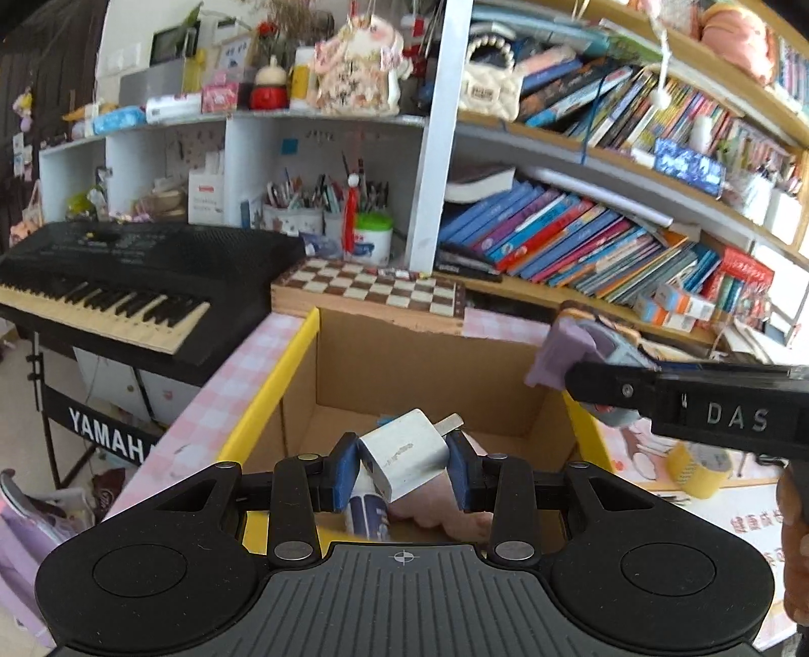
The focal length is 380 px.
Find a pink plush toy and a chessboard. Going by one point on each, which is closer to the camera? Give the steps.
Pink plush toy: at (431, 505), depth ~ 25.5 cm
Chessboard: at (403, 297), depth ~ 53.7 cm
Compare the depths: 25.5 < 53.7
Answer: pink plush toy
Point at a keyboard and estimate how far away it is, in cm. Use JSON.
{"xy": [164, 299], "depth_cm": 49.4}
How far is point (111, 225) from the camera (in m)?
0.64
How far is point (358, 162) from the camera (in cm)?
76.0
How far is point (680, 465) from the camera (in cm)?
33.9
